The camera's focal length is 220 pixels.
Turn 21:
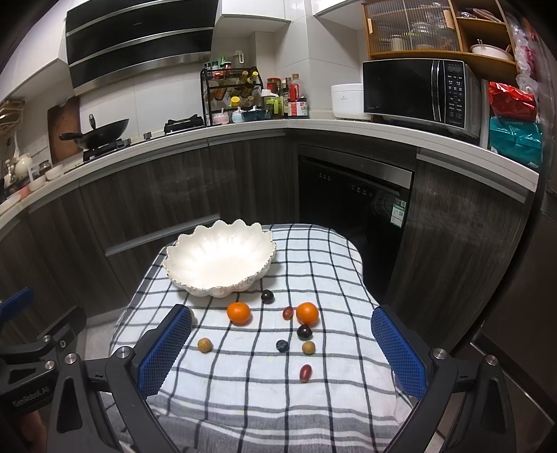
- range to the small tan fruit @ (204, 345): 33 centimetres.
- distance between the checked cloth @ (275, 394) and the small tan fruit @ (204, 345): 15 centimetres.
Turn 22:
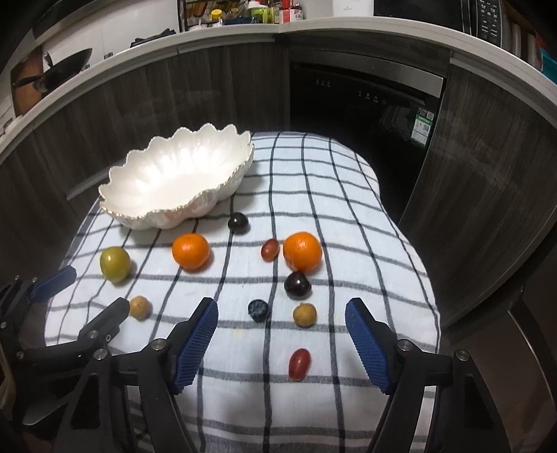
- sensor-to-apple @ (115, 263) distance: 22 centimetres.
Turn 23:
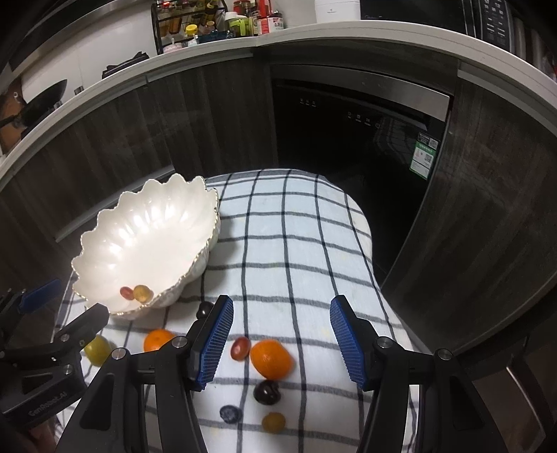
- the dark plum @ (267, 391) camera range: 16 centimetres.
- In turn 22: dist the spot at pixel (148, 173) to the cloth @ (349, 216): 39 centimetres.
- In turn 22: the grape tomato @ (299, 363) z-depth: 16 centimetres.
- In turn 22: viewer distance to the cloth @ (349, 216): 30 centimetres.
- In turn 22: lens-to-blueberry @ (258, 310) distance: 20 centimetres.
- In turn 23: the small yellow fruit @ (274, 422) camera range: 14 centimetres.
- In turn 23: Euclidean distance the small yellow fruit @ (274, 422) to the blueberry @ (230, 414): 4 centimetres.
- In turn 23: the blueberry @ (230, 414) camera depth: 15 centimetres.
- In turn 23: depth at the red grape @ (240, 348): 21 centimetres.
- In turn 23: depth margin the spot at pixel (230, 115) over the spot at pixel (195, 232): 35 centimetres.
